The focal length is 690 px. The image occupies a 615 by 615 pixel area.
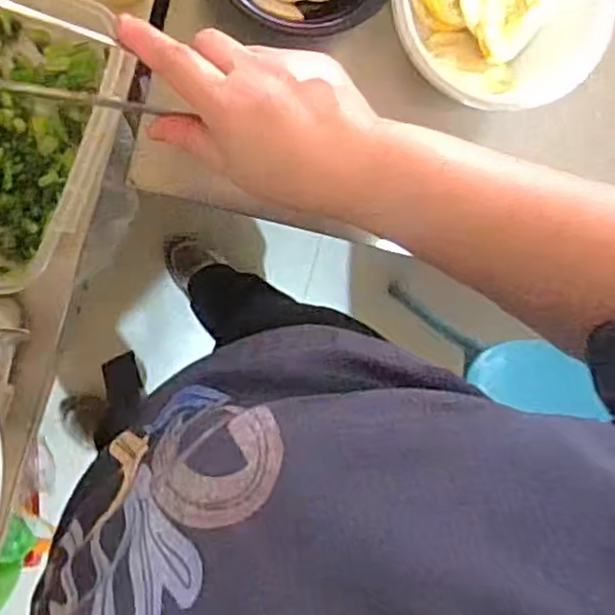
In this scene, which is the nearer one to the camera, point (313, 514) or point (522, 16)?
point (313, 514)

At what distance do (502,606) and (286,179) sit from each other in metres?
0.197

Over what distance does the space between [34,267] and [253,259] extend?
2.799 ft

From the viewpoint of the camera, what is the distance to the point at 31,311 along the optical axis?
0.522 m

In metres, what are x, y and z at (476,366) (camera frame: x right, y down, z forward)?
(0.208, 0.063, 0.980)

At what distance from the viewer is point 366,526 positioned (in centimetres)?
25.1

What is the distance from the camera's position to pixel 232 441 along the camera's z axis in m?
0.289

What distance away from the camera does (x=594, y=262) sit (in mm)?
336

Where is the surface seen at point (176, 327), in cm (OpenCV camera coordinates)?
(-24.0, 3.1, 124.2)

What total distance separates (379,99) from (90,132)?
282 millimetres

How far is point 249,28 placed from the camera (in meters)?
0.576

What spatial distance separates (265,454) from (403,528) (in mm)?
55

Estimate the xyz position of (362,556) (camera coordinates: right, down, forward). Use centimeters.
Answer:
(1.4, 7.5, 24.5)

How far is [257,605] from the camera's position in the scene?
24.8 centimetres

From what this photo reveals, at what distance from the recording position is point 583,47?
22.44 inches

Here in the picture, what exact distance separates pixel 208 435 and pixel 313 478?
2.24 inches

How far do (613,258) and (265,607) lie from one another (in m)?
0.207

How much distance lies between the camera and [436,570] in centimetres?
23.6

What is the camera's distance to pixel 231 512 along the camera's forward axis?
0.877 feet
